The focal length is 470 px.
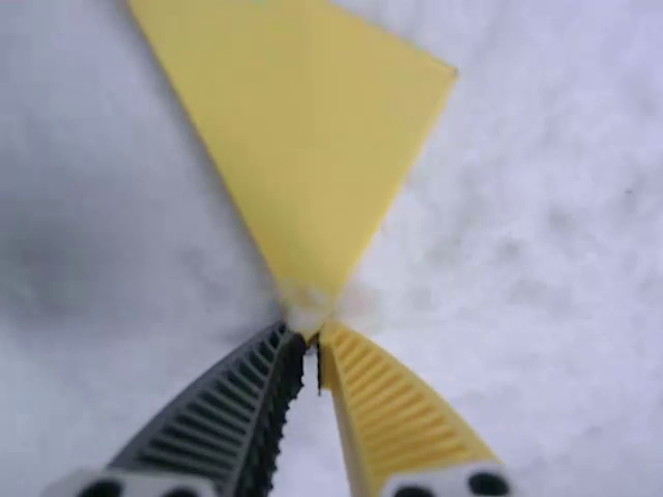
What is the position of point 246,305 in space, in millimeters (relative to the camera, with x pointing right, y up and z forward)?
(-21, -14, 115)

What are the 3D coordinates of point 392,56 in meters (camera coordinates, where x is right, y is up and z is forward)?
(0.012, 0.037, 0.091)

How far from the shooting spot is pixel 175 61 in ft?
0.297

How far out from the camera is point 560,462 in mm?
137

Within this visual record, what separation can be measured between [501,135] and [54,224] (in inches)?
3.90

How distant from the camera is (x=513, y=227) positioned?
10.5 centimetres

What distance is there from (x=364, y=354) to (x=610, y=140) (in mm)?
69

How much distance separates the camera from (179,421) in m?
0.090

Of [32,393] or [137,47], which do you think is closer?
[137,47]

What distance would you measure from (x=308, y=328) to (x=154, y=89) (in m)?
0.063

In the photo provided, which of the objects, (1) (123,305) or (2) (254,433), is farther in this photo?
(1) (123,305)

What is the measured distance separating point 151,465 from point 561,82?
10.4 centimetres

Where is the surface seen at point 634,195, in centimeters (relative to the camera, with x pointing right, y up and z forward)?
(6.5, 1.2, 10.1)

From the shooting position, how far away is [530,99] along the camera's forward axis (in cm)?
9.3

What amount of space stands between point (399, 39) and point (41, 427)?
5.47 inches

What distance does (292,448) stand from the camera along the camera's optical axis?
13.7 centimetres

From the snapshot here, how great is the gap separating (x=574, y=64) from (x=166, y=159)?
0.274 feet

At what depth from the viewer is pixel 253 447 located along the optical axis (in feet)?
0.283

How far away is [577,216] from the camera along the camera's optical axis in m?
0.103

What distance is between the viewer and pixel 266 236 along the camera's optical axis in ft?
0.350
